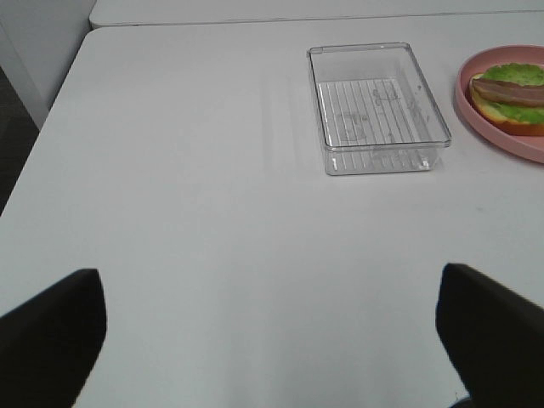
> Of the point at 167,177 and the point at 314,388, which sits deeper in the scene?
the point at 167,177
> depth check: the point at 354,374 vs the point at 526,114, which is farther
the point at 526,114
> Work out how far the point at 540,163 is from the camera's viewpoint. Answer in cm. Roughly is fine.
48 cm
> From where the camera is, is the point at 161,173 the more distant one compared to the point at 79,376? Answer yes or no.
yes
